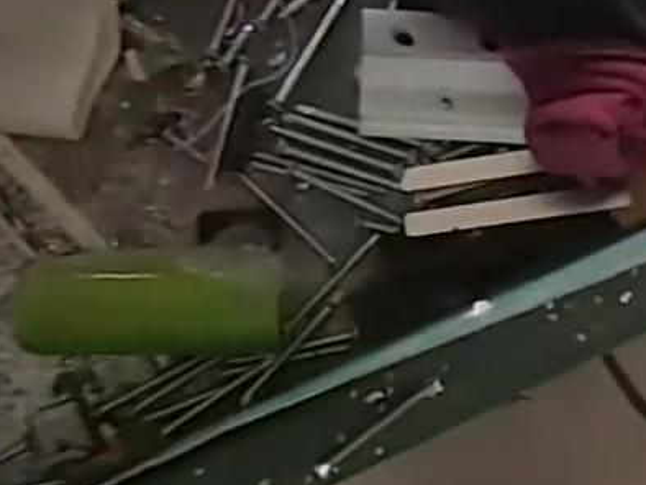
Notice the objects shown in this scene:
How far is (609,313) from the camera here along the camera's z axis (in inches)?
11.48

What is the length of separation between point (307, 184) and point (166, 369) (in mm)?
85

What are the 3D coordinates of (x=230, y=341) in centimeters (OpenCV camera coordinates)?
(-3.3, 3.5, 32.7)

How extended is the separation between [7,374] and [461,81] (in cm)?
19.3

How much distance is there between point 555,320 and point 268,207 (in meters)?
0.108

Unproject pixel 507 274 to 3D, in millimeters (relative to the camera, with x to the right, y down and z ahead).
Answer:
(69, 12, 342)

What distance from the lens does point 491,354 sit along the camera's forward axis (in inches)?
11.58

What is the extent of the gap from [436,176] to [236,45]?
85 millimetres

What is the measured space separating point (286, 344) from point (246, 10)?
0.121 meters

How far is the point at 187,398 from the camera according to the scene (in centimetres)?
33.9

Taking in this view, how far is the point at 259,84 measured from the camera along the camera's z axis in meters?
0.329

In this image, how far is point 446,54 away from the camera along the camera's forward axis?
314 millimetres

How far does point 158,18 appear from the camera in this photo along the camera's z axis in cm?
32.9

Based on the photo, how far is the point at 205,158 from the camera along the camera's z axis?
332 millimetres

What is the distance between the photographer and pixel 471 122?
321 mm

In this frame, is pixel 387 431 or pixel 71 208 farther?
pixel 71 208

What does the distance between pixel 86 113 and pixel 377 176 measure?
10.7 cm

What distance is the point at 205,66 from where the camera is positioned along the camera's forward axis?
12.99 inches

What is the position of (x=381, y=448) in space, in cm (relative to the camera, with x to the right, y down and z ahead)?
(1.9, 6.6, 29.5)

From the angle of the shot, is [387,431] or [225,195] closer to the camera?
[387,431]

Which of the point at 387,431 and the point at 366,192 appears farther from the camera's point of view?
the point at 366,192
